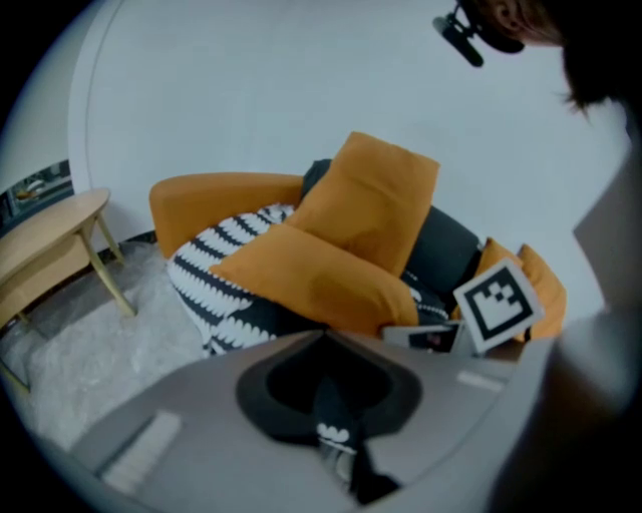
**How far is the spot at (x=223, y=132) from where the picture was taken?**
Approximately 66.2 cm

**How far is the spot at (x=327, y=145) from where the picture was taken?**
Approximately 62.7 cm

**How far is the spot at (x=441, y=312) from where the picture was taken?**
Approximately 40.8 cm

